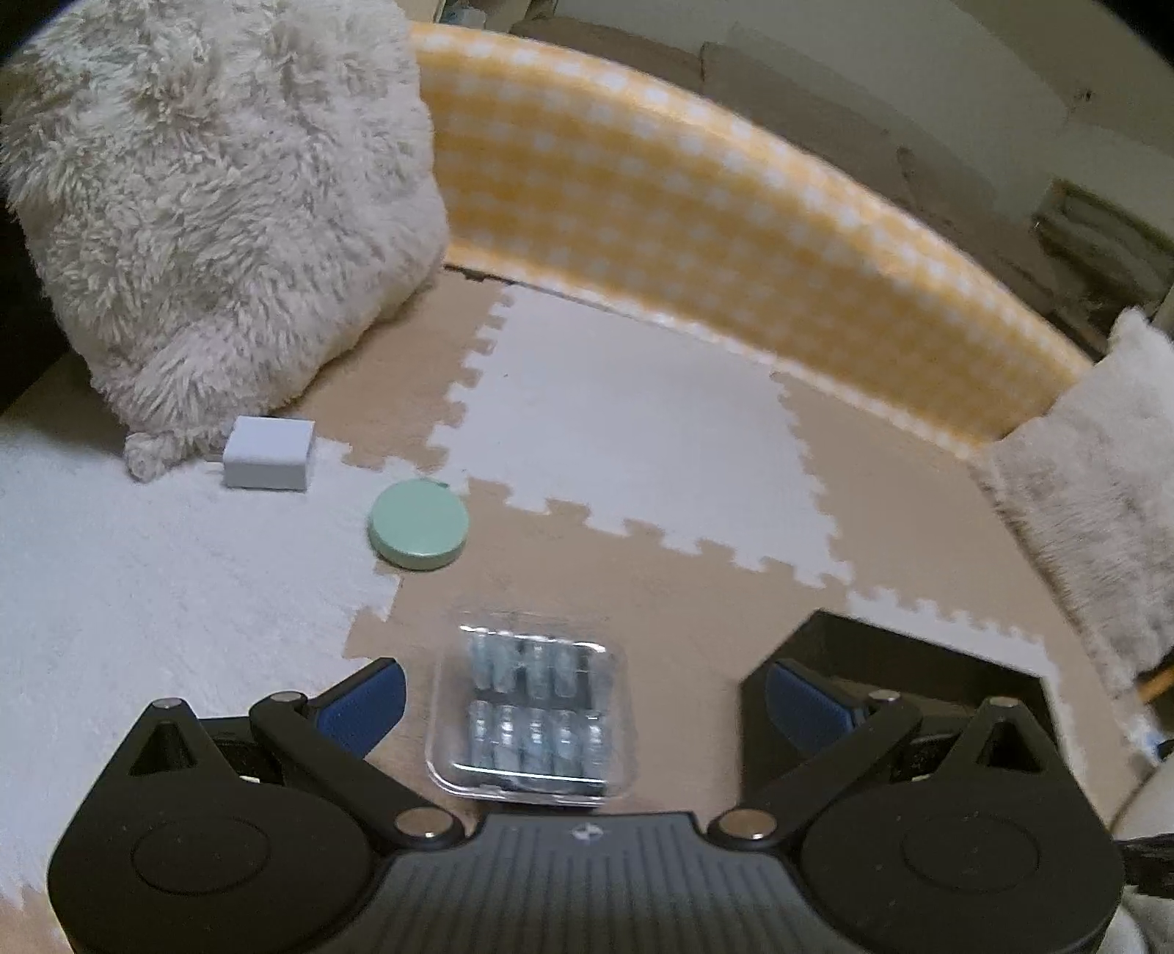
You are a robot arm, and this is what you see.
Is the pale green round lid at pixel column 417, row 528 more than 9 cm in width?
No
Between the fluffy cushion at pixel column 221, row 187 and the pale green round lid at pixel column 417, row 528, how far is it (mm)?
Just about 205 mm.
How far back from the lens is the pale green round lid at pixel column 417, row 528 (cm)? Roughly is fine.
Approximately 26 cm.
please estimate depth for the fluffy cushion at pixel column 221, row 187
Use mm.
Maybe 180 mm.
